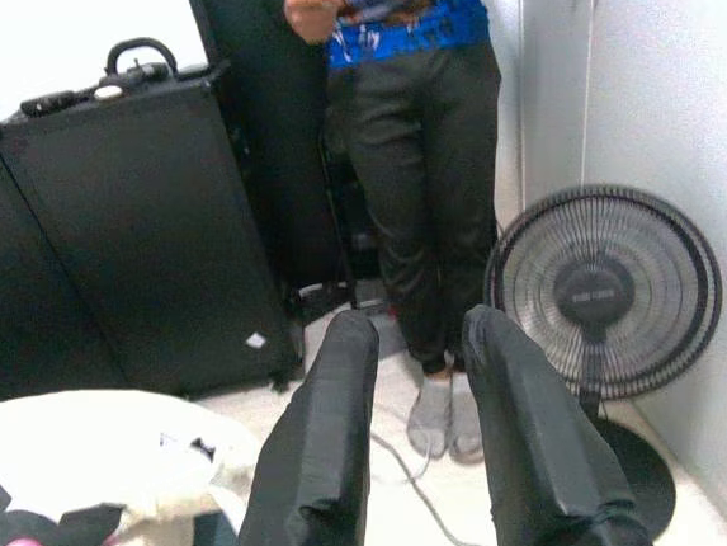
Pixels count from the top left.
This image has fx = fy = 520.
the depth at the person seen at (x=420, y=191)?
107.1 cm.
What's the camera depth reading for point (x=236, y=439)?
72.8 cm.
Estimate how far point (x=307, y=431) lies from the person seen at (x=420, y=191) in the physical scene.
102.7 cm.
